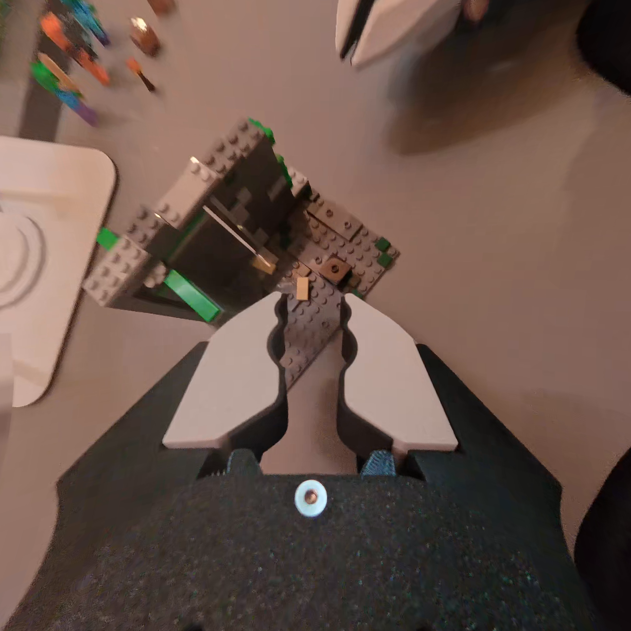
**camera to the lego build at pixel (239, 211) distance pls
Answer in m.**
0.153 m, roughly.

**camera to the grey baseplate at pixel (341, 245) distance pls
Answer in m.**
0.190 m, roughly.

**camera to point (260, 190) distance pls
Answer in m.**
0.154 m, roughly.

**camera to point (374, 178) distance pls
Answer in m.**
0.196 m, roughly.

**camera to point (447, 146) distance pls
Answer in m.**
0.190 m, roughly.

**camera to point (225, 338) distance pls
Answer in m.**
0.094 m, roughly.

